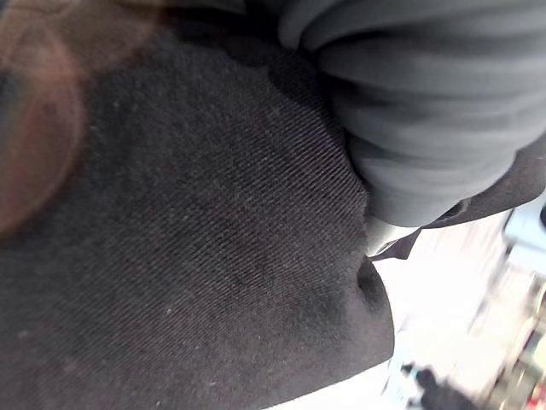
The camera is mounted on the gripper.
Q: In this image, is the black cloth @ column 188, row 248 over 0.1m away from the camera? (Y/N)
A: N
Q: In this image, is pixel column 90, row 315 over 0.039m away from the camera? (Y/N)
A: Y
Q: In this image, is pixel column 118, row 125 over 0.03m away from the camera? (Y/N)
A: Y
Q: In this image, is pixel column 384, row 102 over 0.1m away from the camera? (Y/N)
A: N
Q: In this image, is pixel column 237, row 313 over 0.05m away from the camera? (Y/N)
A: Y
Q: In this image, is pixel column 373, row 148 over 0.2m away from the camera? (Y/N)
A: N
